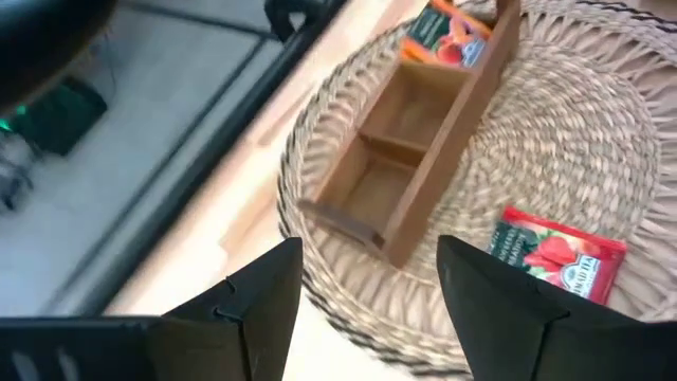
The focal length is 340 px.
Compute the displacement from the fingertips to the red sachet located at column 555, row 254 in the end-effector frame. 13.6 cm right / 6.2 cm down / 10.7 cm forward
